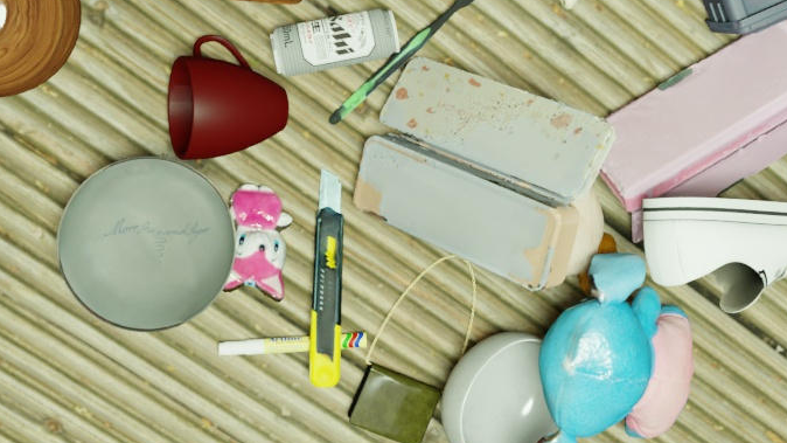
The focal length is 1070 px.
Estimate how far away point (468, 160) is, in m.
0.874
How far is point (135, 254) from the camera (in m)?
0.895
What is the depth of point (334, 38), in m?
0.910
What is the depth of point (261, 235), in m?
0.921
